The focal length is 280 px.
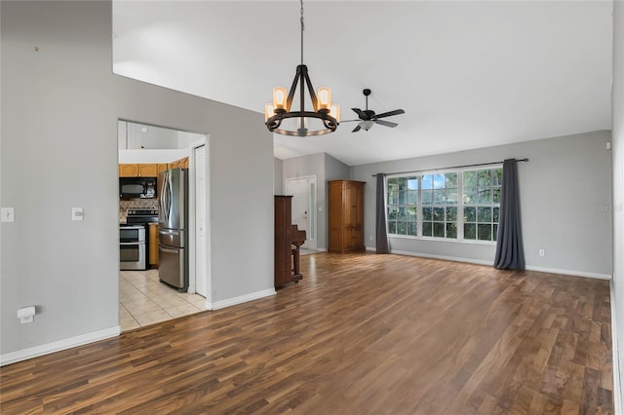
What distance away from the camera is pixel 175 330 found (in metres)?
2.81

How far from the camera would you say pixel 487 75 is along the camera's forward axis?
3.84 meters

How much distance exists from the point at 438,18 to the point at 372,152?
4277 millimetres

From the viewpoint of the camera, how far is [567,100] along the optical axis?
414cm

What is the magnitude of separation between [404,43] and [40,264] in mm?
4348

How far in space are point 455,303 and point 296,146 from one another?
5727 mm

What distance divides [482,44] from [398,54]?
3.11 ft

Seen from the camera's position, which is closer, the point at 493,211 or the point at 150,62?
the point at 150,62

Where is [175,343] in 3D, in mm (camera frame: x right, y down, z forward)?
(-1232, 1232, 2551)

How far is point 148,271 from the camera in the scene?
540 cm

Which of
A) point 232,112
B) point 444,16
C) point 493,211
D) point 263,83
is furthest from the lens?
point 493,211

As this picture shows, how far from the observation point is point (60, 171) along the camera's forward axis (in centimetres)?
246

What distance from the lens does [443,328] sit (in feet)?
9.35

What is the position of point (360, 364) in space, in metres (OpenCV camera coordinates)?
(0.38, 1.23, 2.20)

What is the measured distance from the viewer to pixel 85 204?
8.43 ft

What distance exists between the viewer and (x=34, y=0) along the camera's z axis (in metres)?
2.36

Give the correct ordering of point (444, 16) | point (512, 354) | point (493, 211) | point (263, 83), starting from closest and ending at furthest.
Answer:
point (512, 354) → point (444, 16) → point (263, 83) → point (493, 211)

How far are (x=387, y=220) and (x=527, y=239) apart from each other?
10.1ft

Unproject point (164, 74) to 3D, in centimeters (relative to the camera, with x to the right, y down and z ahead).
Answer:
(-233, -210, 444)

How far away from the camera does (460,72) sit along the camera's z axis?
3.86 metres

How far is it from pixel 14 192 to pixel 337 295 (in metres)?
3.50

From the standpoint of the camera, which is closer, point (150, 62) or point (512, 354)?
point (512, 354)

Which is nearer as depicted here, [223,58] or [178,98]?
[178,98]
